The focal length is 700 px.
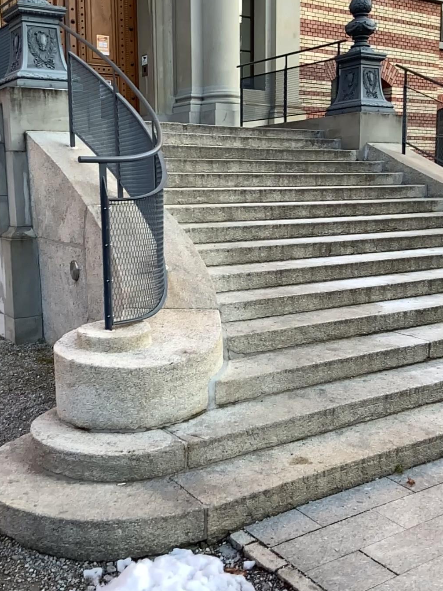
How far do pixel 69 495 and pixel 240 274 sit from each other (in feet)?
7.56

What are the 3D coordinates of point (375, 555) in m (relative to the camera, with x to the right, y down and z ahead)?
(0.63, 1.06, 2.89)

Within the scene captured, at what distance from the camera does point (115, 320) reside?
391 centimetres

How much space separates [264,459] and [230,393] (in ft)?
1.69

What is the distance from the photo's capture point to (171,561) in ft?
9.12

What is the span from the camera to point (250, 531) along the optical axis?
10.1 ft

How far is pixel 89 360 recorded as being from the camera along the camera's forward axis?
3402mm

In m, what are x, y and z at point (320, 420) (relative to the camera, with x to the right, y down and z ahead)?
(0.53, 0.67, 3.80)

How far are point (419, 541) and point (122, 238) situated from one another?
2072 millimetres

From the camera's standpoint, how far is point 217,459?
11.1 feet

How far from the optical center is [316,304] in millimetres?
4893

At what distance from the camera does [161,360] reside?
138 inches

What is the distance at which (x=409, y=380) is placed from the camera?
14.1 ft

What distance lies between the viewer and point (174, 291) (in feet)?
14.4

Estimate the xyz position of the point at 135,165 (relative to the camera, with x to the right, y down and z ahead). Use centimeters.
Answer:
(-47, -71, 379)
